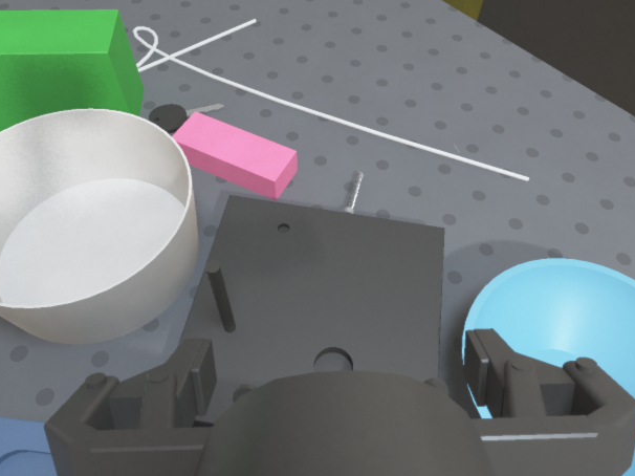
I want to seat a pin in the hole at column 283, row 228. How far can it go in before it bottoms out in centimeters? About 0.3 centimetres.
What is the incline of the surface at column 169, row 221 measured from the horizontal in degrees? About 0°.
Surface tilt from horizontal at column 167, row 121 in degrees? About 0°.
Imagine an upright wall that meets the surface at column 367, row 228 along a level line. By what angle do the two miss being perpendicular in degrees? About 0°.
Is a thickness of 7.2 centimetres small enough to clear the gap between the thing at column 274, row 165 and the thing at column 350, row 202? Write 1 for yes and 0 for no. 0
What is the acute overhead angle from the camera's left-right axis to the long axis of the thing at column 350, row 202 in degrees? About 74°.
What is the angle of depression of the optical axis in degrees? About 56°.
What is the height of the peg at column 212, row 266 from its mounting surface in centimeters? About 6.4 centimetres.
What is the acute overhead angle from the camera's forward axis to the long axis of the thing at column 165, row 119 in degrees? About 68°.
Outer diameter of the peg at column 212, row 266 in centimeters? About 0.6 centimetres.
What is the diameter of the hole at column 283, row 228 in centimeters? About 0.7 centimetres.
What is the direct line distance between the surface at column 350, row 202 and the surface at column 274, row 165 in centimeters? About 5.7 centimetres.
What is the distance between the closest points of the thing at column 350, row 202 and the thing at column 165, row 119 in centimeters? About 12.0 centimetres.
